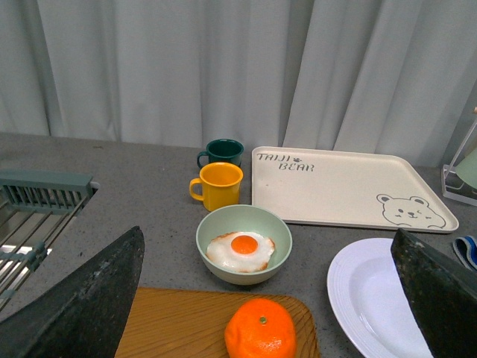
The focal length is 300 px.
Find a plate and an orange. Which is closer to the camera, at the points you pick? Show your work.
Plate: pixel (368, 298), depth ≈ 40.1 cm
Orange: pixel (261, 328), depth ≈ 29.4 cm
Depths: 29.4 < 40.1
Answer: orange
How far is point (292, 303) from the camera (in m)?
0.382
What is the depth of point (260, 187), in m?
0.621
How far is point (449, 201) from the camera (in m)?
0.620
